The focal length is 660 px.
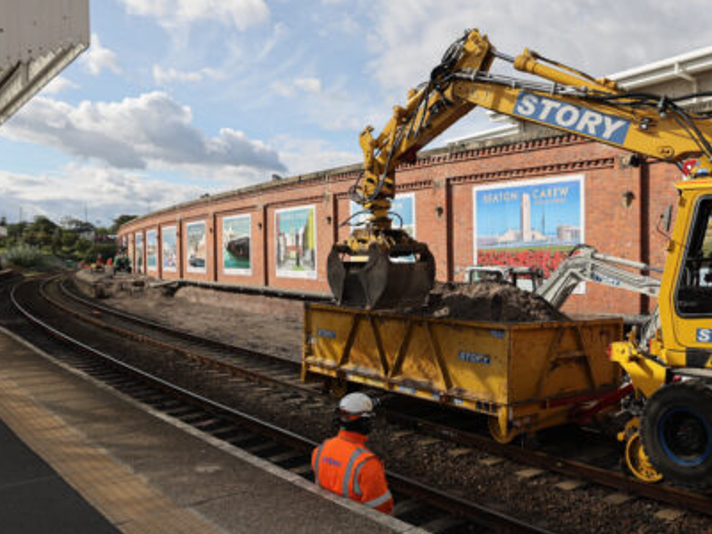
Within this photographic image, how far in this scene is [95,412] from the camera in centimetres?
1028

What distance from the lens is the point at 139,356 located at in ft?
51.7

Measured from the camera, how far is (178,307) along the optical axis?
99.9ft

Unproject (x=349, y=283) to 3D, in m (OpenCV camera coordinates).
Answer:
(-0.01, 0.24, 9.46)

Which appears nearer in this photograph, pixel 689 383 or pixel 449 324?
pixel 689 383

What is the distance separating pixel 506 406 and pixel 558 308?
2.09 m

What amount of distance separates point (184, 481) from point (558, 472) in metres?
3.78

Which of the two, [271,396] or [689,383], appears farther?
[271,396]

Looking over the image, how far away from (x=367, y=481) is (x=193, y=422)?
4405 mm

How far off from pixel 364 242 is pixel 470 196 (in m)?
9.59

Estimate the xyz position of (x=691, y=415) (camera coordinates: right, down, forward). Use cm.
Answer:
(308, 137, 558)

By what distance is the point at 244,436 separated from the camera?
887 cm

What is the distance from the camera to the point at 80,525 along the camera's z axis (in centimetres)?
593

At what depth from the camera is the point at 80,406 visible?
1066 cm

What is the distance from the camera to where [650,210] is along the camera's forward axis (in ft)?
44.2

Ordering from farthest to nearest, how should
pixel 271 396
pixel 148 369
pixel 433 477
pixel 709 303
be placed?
pixel 148 369, pixel 271 396, pixel 433 477, pixel 709 303

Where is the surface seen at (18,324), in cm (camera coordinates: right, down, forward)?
(-1029, 187, 2360)

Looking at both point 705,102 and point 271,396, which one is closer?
point 271,396

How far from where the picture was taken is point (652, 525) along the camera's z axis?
5.33 m

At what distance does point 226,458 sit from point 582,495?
395cm

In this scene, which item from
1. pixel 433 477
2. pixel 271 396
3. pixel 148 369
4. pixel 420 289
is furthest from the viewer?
pixel 148 369

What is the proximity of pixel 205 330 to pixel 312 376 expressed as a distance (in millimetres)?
10283

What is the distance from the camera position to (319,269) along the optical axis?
25609mm
